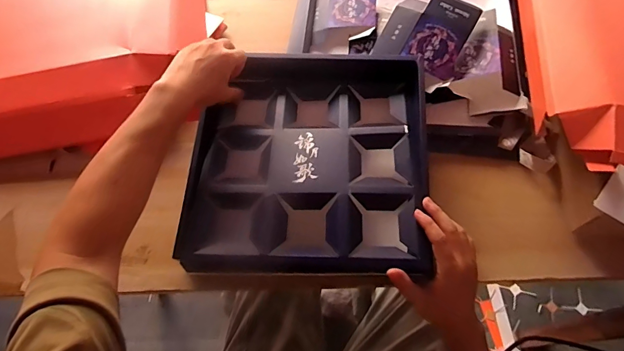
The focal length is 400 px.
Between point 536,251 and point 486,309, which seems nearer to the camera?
point 536,251

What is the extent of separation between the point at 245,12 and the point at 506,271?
0.646 meters

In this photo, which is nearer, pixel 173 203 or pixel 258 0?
pixel 173 203

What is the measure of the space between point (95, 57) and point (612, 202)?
76.7 centimetres

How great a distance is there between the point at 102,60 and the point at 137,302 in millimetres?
886

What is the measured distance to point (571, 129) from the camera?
1.617ft

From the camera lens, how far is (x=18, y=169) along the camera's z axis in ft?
2.144

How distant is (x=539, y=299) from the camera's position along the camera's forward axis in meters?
1.308

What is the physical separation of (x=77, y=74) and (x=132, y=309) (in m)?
0.868

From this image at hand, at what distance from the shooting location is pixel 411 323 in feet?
2.432

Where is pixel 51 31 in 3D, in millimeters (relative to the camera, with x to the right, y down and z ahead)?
(-451, -249, 693)

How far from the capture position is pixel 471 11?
646 mm

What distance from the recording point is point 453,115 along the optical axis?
2.150 feet

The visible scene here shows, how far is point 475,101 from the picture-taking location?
0.660 metres

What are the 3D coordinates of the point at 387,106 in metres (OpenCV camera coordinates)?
(0.117, -0.106, 0.617)

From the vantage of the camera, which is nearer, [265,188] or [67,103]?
[265,188]

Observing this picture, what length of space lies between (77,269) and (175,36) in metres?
0.435

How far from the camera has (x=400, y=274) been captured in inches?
19.06

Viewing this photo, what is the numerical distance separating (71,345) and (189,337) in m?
0.965

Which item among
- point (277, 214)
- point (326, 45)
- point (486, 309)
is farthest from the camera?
point (486, 309)

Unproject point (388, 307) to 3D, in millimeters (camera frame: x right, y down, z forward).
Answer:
(152, 264, 799)

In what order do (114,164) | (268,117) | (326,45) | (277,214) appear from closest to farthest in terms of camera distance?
(114,164)
(277,214)
(268,117)
(326,45)

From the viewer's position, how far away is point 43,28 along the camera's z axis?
693mm
